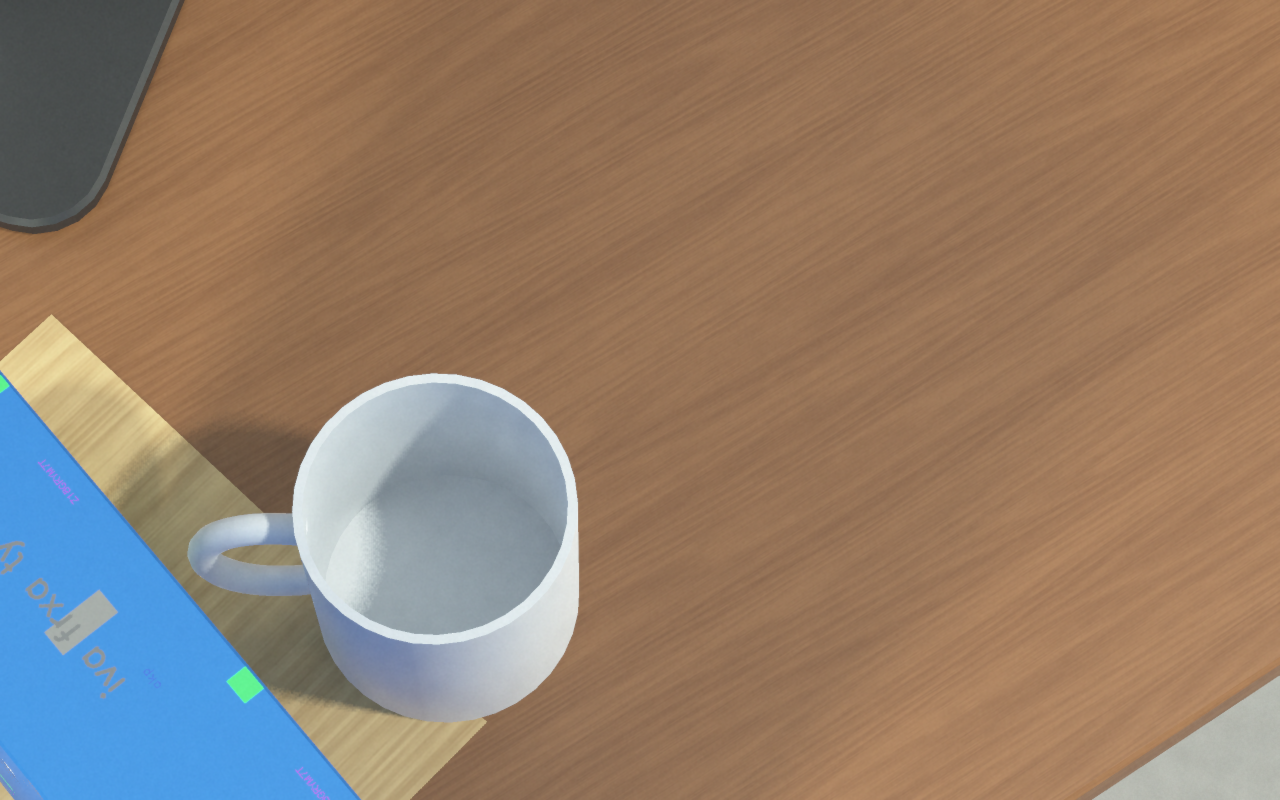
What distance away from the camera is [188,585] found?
1112 mm

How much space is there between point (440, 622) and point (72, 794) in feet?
1.123

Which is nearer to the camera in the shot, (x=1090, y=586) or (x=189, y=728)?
(x=189, y=728)

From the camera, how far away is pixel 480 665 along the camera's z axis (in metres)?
1.040

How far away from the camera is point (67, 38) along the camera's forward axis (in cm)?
117.0

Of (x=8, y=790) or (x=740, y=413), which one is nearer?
(x=8, y=790)

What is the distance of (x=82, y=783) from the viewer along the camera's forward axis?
2.526 feet

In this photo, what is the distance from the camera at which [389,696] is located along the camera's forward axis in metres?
1.080

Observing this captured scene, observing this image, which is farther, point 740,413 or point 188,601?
point 740,413

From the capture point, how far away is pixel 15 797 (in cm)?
104.3

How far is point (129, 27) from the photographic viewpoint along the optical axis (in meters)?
1.172

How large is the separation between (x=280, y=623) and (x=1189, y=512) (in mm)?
308

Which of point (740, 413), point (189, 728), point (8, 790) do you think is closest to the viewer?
point (189, 728)

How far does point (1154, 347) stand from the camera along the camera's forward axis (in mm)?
1146

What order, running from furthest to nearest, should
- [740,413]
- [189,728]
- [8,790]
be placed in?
[740,413], [8,790], [189,728]

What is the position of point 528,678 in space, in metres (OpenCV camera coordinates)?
(-0.036, 0.091, 1.083)

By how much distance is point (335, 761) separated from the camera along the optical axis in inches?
43.00

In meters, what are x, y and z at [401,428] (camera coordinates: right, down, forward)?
(-0.077, 0.009, 1.071)

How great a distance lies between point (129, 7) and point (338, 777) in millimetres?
475

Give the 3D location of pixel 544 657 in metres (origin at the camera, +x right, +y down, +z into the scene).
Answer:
(-0.031, 0.083, 1.078)

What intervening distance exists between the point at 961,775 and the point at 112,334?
32.5 centimetres

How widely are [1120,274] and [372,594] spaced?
11.09 inches

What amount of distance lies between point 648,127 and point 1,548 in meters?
0.433
